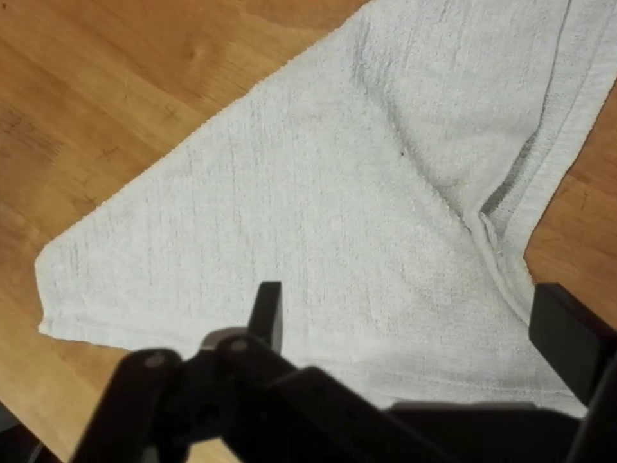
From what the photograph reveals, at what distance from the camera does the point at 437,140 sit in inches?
11.30

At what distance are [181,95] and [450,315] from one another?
0.242 m

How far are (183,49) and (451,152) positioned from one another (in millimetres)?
207

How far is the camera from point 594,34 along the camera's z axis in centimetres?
25.5

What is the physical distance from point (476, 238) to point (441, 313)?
50 mm

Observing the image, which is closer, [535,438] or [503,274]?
[535,438]

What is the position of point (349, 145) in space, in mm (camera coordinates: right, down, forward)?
(27, -56, 306)

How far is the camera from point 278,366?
10.6cm

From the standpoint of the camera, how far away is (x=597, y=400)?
0.088 meters

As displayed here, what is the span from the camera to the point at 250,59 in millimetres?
329

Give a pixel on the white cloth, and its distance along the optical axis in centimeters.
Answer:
[292, 224], 31.8 centimeters

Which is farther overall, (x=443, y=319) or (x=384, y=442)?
(x=443, y=319)

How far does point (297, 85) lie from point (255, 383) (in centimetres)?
25.4

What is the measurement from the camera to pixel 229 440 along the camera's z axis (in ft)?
0.377

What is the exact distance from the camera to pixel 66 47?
0.384 metres

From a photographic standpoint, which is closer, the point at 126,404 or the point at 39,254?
the point at 126,404

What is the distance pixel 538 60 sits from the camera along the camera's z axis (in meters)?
0.266

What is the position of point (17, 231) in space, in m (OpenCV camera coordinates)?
(-0.245, 0.000, 0.404)
